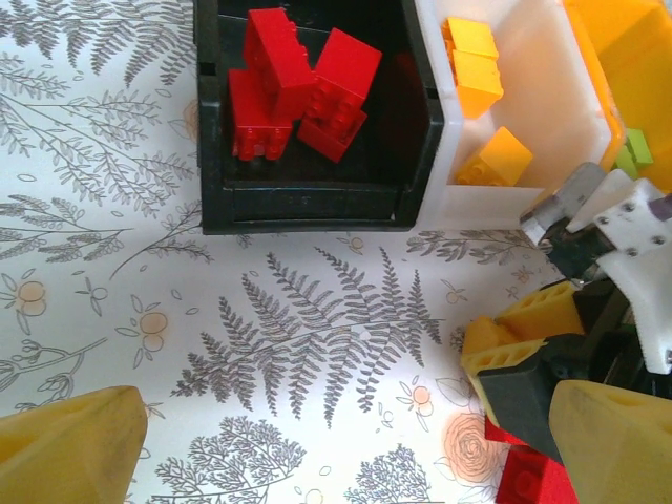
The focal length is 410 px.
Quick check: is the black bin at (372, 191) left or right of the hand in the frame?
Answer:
Right.
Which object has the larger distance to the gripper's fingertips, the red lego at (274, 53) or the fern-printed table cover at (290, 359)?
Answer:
The red lego.
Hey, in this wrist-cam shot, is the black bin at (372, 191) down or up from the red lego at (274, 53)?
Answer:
Down.
